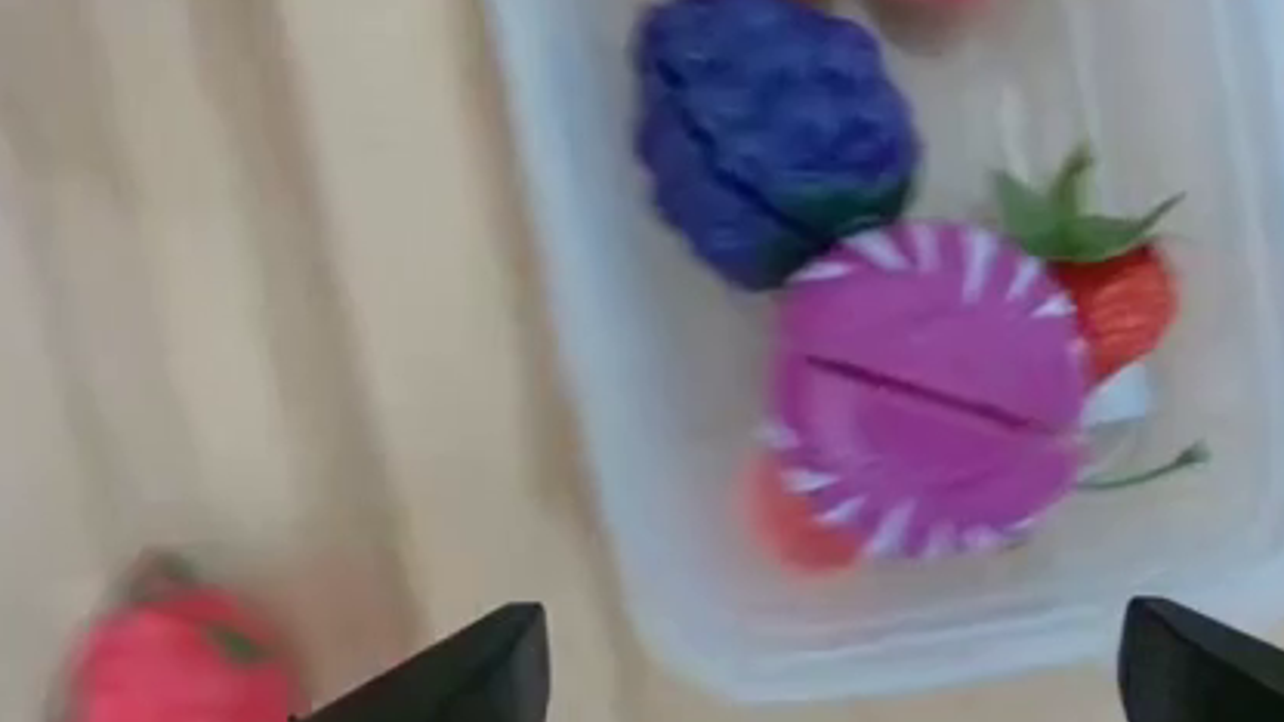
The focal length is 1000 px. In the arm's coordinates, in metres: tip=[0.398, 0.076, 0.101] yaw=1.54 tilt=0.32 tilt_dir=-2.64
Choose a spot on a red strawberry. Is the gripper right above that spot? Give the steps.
Red strawberry: pixel (180, 695)
Going straight down, the gripper lands at: (858, 550)
Offset right in the image ≈ -0.137 m
Offset up in the image ≈ -0.035 m
Image right, in the arm's axes = (cos(yaw), sin(yaw)) = (cos(1.54), sin(1.54)) = (0.031, 1.000)
Image up, in the arm's axes = (-sin(yaw), cos(yaw)) = (-1.000, 0.031)
Move = offset right × image right + offset up × image up = -0.137 × (0.031, 1.000) + (-0.035) × (-1.000, 0.031) = (0.031, -0.138) m
New position = tip + move = (0.398, 0.076) + (0.031, -0.138) = (0.429, -0.062) m
Length of the move = √(0.031² + (-0.138)²) = 0.141 m
Lined up (within 0.02 m)? 0.141 ≥ 0.02, so no
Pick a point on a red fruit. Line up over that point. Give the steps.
Red fruit: pixel (1125, 285)
Going straight down, the gripper lands at: (858, 550)
Offset right in the image ≈ 0.046 m
Offset up in the image ≈ 0.046 m
Image right, in the arm's axes = (cos(yaw), sin(yaw)) = (cos(1.54), sin(1.54)) = (0.031, 1.000)
Image up, in the arm's axes = (-sin(yaw), cos(yaw)) = (-1.000, 0.031)
Move = offset right × image right + offset up × image up = 0.046 × (0.031, 1.000) + 0.046 × (-1.000, 0.031) = (-0.045, 0.047) m
New position = tip + move = (0.398, 0.076) + (-0.045, 0.047) = (0.353, 0.123) m
Length of the move = √((-0.045)² + 0.047²) = 0.065 m
Lined up before the move (within 0.02 m)? 0.065 ≥ 0.02, so no
